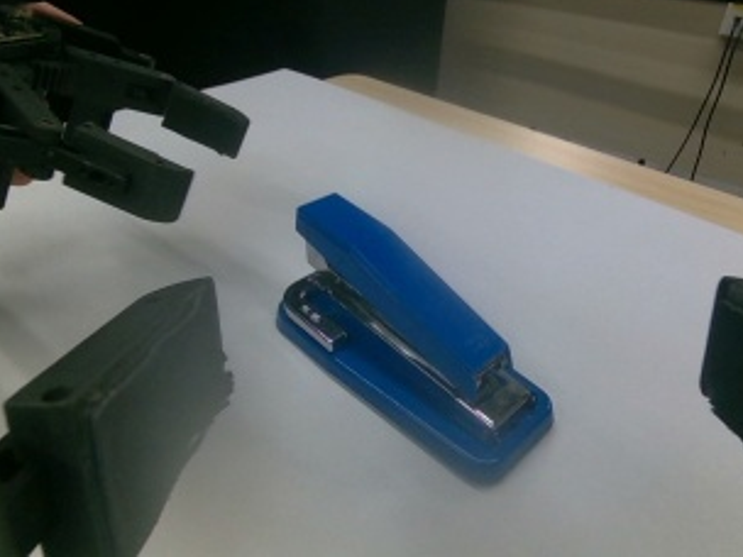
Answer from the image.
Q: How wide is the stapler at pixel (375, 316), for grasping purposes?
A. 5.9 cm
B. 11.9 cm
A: A
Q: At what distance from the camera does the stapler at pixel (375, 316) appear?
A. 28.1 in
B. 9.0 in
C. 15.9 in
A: B
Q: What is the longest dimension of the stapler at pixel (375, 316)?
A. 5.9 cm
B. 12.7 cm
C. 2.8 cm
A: B
